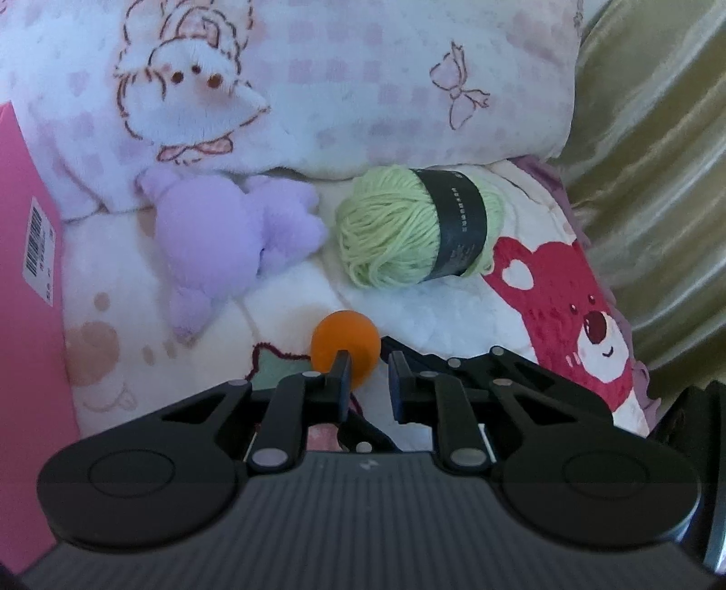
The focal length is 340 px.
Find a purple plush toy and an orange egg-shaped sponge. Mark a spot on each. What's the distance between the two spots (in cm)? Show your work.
Purple plush toy: at (220, 236), depth ≈ 17.0 cm
Orange egg-shaped sponge: at (349, 330), depth ≈ 16.5 cm
Difference in the image plane ≈ 8.5 cm
Depth difference = 17.0 − 16.5 = 0.5 cm
Total distance = √(difference in the image plane² + depth difference²) = √(8.5² + 0.5²) = 8.5 cm
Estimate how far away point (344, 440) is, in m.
0.14
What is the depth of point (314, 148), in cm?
22.6
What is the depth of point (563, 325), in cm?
28.1
